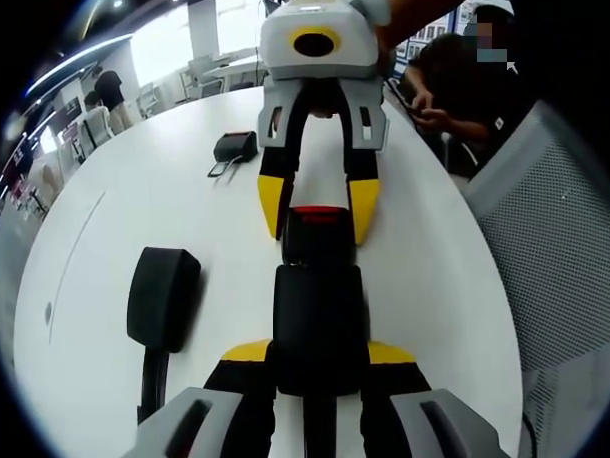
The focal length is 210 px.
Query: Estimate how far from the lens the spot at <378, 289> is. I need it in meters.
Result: 0.139 meters
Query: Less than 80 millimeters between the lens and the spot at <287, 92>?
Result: nope
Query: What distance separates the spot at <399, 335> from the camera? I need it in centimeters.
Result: 11.7 centimeters
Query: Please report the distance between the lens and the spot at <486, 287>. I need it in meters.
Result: 0.128 meters
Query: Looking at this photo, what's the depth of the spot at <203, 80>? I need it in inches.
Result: 58.1 inches
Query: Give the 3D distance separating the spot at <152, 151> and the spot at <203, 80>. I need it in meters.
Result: 1.843 meters
